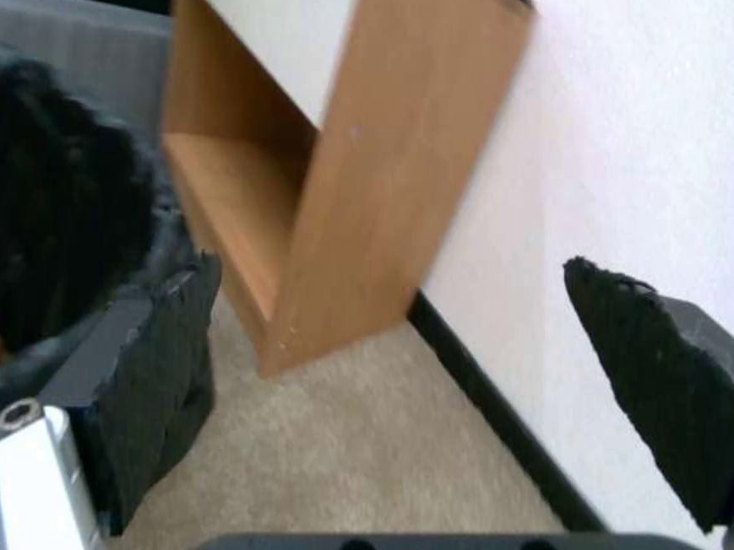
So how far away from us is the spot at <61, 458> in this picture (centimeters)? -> That's 6.6 cm.
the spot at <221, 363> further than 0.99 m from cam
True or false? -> False.
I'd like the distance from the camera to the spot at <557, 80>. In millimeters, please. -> It's roughly 518 mm from the lens.
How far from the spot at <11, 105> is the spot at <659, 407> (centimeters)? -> Around 40.8 cm, point to point.
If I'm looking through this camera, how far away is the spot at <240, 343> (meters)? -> Its depth is about 0.549 m.
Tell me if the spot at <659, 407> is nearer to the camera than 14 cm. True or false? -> True.
